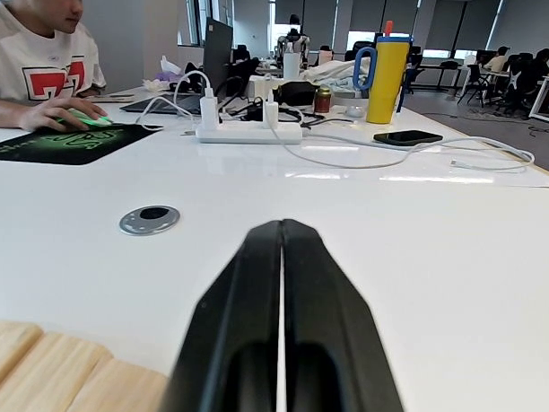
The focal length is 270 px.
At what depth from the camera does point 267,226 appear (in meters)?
0.090

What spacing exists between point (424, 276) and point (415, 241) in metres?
0.054

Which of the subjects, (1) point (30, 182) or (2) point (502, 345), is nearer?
(2) point (502, 345)

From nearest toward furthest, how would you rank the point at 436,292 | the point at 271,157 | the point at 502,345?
1. the point at 502,345
2. the point at 436,292
3. the point at 271,157

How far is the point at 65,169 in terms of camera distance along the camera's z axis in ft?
1.367

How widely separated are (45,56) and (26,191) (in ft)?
2.745

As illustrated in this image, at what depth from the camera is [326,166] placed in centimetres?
45.7

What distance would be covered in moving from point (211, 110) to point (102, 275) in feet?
1.354

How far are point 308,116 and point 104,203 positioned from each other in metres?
0.661

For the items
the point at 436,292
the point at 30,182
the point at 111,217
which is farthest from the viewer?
the point at 30,182

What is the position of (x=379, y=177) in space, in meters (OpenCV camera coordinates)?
(0.160, -0.043, 0.416)

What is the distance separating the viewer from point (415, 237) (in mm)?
270

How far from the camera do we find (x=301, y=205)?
1.073ft

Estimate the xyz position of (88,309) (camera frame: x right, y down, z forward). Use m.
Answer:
(-0.126, 0.070, 0.181)

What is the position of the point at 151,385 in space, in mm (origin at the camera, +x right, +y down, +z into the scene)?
(-56, 81, 120)

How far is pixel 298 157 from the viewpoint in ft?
1.620

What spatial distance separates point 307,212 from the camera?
313mm

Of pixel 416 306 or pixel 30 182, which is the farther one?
pixel 30 182

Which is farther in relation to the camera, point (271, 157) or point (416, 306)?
point (271, 157)

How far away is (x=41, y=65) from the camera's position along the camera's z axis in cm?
88.5

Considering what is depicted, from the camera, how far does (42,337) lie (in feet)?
0.456

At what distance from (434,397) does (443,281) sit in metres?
0.101

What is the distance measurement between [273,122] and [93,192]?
13.80 inches
